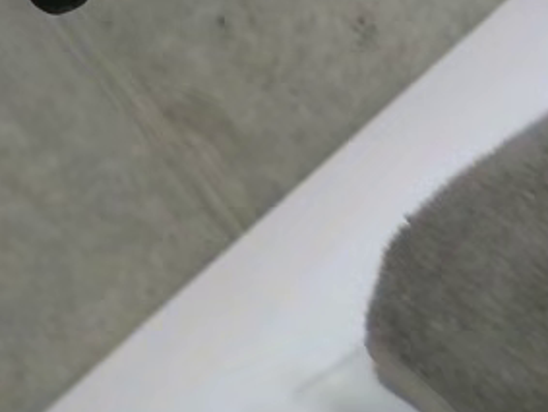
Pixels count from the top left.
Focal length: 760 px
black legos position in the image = not in this picture
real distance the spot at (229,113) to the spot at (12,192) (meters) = 0.183
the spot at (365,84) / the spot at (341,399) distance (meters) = 0.415
